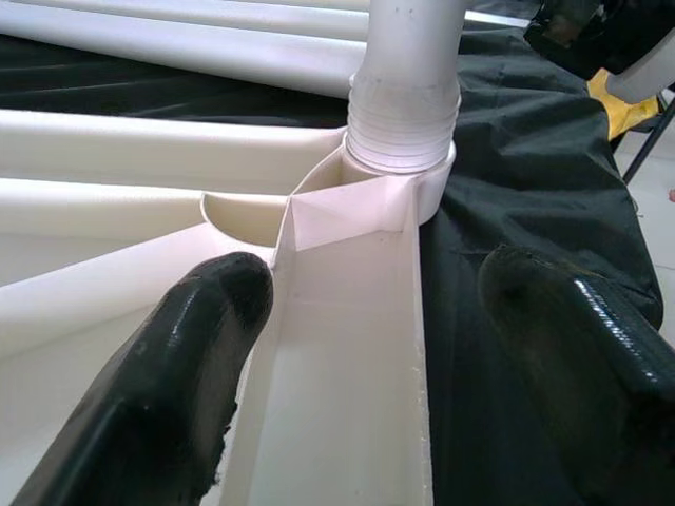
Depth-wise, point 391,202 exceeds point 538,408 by fourteen centimetres.
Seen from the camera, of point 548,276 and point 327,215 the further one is point 327,215.
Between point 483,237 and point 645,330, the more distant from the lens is point 483,237.
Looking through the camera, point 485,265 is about eleven centimetres away.
